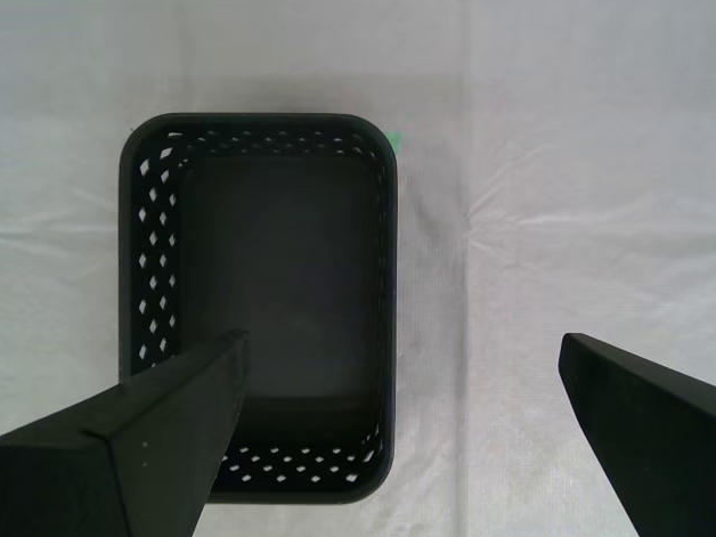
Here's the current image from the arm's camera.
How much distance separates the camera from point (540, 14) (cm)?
26.5
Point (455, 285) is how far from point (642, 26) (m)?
0.194
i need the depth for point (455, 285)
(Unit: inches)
10.7
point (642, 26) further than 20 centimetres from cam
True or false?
true
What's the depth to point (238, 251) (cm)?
27.4
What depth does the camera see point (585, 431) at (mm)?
95
